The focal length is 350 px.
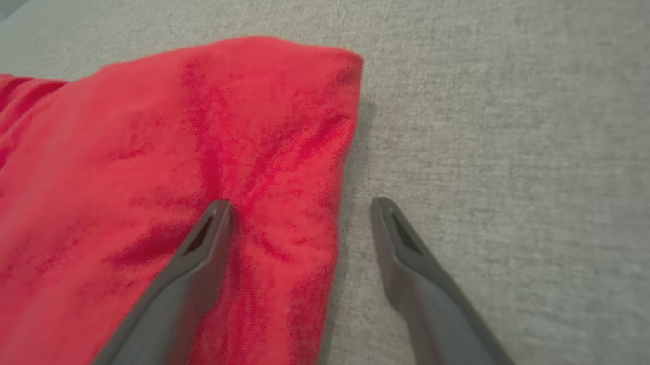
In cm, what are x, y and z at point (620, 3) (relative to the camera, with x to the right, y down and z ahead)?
(9.4, -5.7, 11.7)

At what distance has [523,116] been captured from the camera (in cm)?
10.4

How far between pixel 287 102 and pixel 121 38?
17.3cm

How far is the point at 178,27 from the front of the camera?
0.632ft

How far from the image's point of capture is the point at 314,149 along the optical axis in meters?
0.103

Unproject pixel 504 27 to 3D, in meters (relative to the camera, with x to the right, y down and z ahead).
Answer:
(0.061, -0.053, 0.123)

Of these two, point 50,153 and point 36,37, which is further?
point 36,37

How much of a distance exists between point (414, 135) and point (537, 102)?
0.114ft

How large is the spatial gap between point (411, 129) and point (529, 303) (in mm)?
56

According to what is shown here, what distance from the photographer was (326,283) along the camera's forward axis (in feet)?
0.293

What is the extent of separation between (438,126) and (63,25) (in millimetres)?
321

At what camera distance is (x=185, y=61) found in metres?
0.111

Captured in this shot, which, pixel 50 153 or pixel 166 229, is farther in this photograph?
pixel 50 153

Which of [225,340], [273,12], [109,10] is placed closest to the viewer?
[225,340]

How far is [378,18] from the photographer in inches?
5.67

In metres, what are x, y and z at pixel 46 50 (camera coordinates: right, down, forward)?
(-0.220, -0.105, 0.249)

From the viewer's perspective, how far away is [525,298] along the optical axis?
0.272ft

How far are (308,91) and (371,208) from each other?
3.9 centimetres

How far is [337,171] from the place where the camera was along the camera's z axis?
0.328 ft

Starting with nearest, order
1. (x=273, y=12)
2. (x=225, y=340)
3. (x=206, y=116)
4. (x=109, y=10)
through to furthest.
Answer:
(x=225, y=340), (x=206, y=116), (x=273, y=12), (x=109, y=10)

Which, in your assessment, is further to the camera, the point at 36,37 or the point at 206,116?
the point at 36,37

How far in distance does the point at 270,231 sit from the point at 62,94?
122mm

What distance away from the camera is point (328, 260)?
0.298 ft
